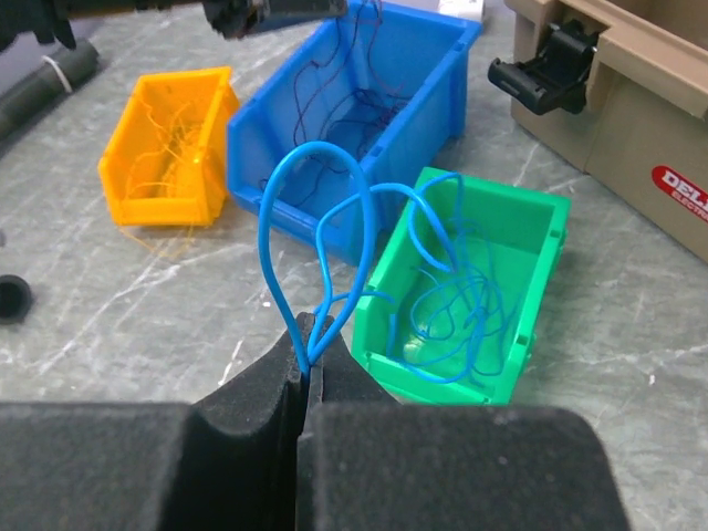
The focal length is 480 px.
When you look at this photo, can you tell me which of the two, the green bin at (541,277) or the orange bin at (155,210), is positioned farther away from the camera that took it? -> orange bin
When you look at this photo, can you tell me which of the two, the spot at (200,159) or the open tan case at (652,123), is positioned farther away from the camera that took it? -> spot at (200,159)
When you look at this photo, can you tell me which of the two, the spot at (480,345) or the spot at (13,315), is positioned farther away from the camera that took it? -> spot at (13,315)
When you look at this photo, can you tell me which of the two, the spot at (422,25) or the spot at (44,214), is positioned farther away from the camera that took it? -> spot at (44,214)
When you look at this photo, can you tell me which of the two, the spot at (290,387) or the spot at (280,205), is positioned farther away from the camera that took it? -> spot at (280,205)
